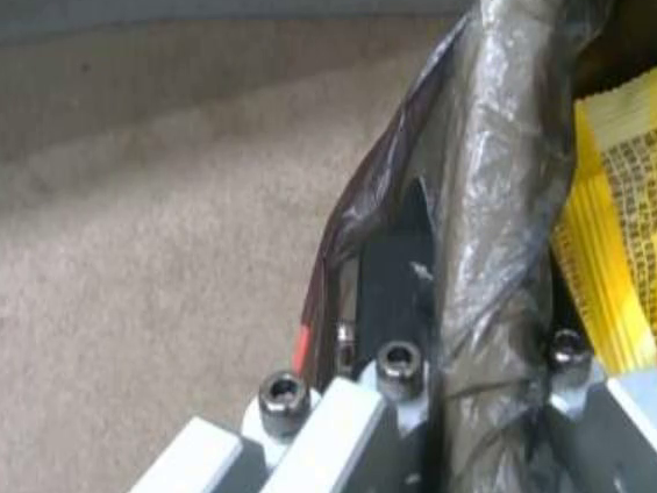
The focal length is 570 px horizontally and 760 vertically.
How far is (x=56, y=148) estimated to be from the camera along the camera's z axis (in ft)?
1.815

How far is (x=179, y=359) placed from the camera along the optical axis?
43.8 centimetres

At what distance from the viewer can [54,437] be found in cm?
42.9

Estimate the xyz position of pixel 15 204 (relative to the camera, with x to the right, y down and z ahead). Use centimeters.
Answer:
(-28.6, -3.0, 53.3)

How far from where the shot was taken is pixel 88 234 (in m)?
0.502

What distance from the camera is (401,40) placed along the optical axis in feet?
1.812

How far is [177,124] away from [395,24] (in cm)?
22.6

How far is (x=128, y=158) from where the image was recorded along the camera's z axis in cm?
53.1

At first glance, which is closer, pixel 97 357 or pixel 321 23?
pixel 97 357

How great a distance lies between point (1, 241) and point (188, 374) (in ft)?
0.708

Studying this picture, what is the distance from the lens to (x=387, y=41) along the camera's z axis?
1.813ft

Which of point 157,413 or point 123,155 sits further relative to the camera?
point 123,155

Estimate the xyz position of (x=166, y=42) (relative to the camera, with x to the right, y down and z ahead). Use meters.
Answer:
(-0.166, -0.157, 0.585)

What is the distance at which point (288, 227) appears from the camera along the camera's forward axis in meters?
0.469

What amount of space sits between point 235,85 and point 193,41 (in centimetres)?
7.0

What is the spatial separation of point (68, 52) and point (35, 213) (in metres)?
0.152

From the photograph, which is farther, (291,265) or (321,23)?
(321,23)

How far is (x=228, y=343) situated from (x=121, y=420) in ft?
0.283

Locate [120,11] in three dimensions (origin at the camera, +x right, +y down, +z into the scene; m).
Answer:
(-0.211, -0.180, 0.580)

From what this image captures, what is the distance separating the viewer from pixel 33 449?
1.403ft

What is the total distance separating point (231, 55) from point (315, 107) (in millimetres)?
107
